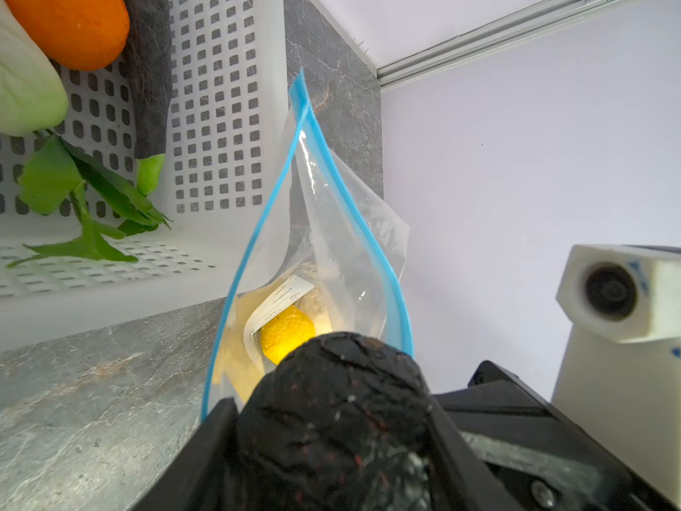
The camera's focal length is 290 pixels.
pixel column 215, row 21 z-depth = 19.0 centimeters
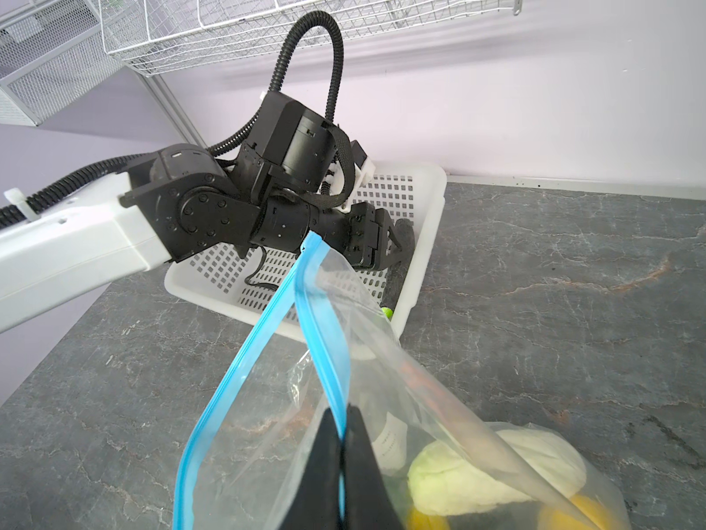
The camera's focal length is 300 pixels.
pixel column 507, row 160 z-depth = 49.1 centimeters
